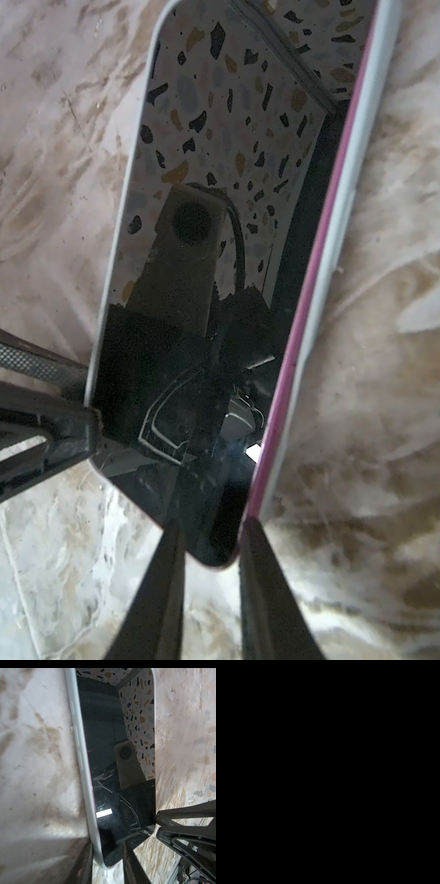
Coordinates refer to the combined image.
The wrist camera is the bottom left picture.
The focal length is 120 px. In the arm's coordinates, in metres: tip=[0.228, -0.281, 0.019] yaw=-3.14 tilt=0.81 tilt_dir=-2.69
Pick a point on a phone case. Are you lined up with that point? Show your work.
Phone case: at (76, 733)
Where the gripper would land if lowered vertically: (105, 851)
Gap right in the image ~ -0.018 m
Gap up in the image ~ 0.081 m
Image right, in the arm's axes = (cos(yaw), sin(yaw)) = (cos(-3.14), sin(-3.14)) = (-1.000, -0.002)
Image up, in the arm's axes = (-sin(yaw), cos(yaw)) = (0.002, -1.000)
Move = gap right * image right + gap up * image up = -0.018 * (-1.000, -0.002) + 0.081 * (0.002, -1.000) = (0.018, -0.081) m
Goal = tip + move = (0.228, -0.281) + (0.018, -0.081) = (0.246, -0.362) m
Length of the move = sqrt(0.018**2 + (-0.081)**2) = 0.083 m
Lined up (within 0.02 m)? 0.083 >= 0.02, so no
